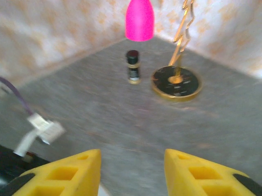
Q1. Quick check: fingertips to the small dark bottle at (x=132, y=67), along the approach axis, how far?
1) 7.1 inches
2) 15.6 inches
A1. 2

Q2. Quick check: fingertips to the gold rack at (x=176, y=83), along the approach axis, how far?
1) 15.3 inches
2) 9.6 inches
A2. 1

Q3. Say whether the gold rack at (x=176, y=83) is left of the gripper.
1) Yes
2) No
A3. 2

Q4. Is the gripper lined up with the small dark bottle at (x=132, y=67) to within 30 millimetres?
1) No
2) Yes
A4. 1

